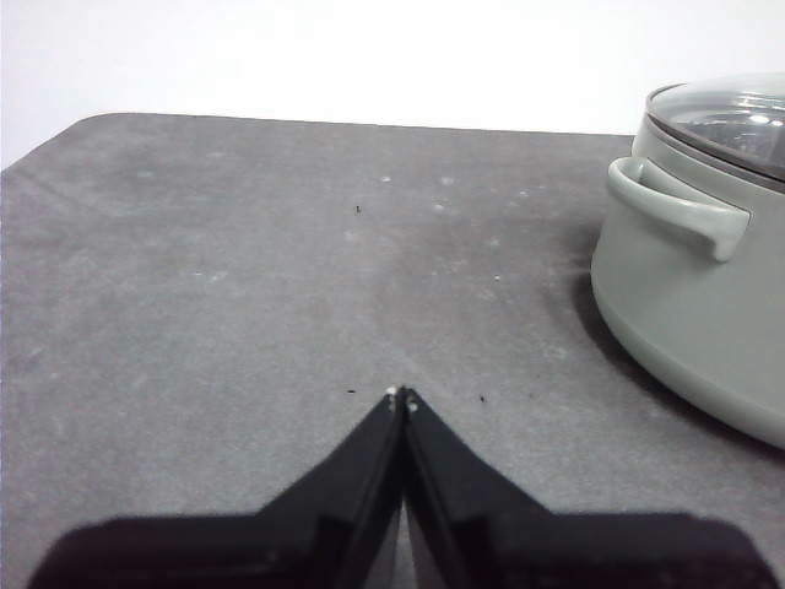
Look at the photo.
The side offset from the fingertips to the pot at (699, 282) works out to 15 cm right.
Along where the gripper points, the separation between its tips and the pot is 14 cm.
